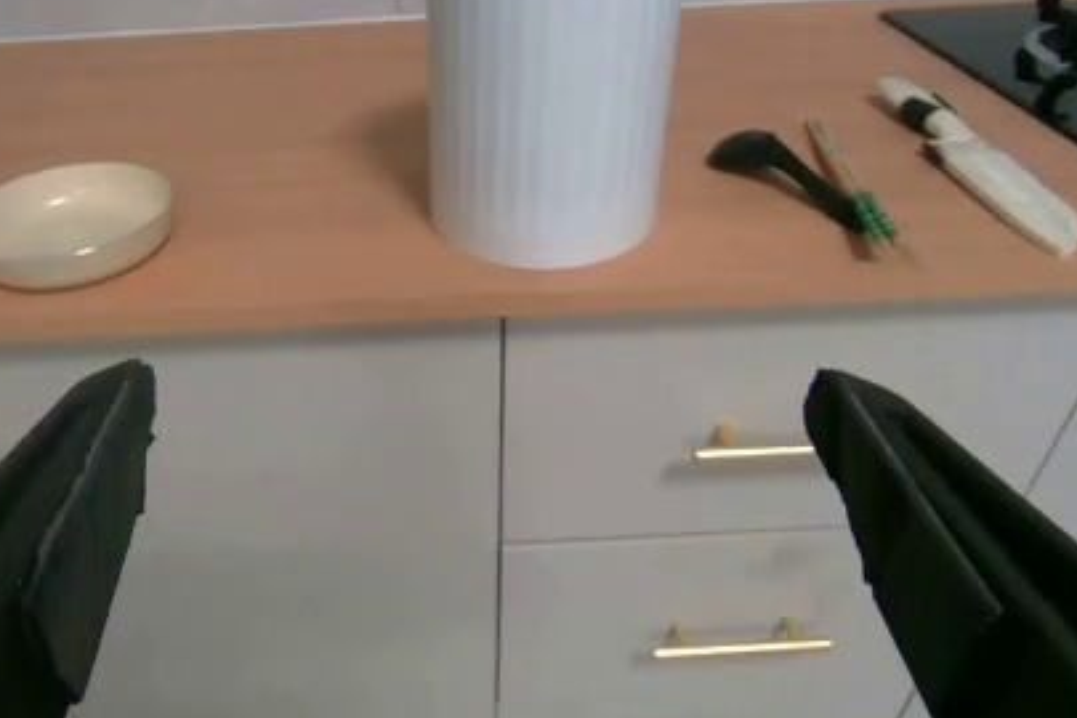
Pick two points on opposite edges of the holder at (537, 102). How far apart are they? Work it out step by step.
Real span ≈ 11.9 cm
Edges: (429, 102), (668, 102)
Span in pixels = 668 − 429 = 239 px
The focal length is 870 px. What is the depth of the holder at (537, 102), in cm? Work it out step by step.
Depth = focal length × real span ÷ span in pixels = 870 × 11.9 ÷ 239 = 43.3 cm
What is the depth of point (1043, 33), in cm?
68.7
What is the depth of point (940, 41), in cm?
70.4
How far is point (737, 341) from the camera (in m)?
0.479
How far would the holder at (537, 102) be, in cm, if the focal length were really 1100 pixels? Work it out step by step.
Depth = focal length × real span ÷ span in pixels = 1100 × 11.9 ÷ 239 = 54.8 cm
